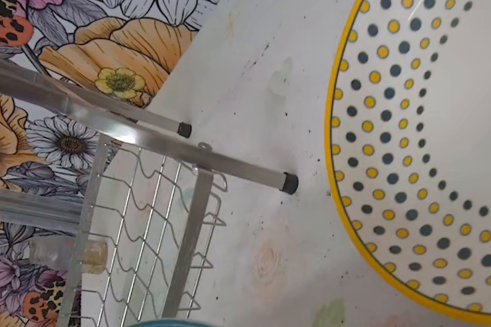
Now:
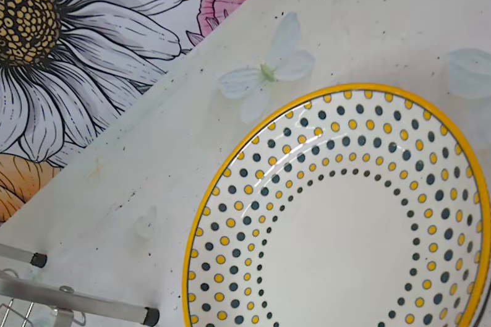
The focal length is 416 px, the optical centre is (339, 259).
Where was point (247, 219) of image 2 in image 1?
[405, 46]
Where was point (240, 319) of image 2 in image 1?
[394, 178]
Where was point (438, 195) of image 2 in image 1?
out of view
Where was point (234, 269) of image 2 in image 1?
[387, 115]
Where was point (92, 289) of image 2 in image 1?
[231, 153]
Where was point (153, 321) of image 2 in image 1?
[291, 188]
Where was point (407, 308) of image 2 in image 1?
out of view
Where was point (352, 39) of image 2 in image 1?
out of view
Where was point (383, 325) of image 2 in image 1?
out of view
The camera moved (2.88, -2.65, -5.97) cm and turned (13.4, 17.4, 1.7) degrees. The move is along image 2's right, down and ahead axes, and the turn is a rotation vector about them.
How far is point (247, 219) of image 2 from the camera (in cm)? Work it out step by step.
In image 1: (405, 46)
Lens distortion: small, but non-square pixels can throw off triangulation
Depth by eye ≈ 31.6 cm
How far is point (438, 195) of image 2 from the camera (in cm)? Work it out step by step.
In image 1: out of view, so can't triangulate
Depth by eye ≈ 24.9 cm
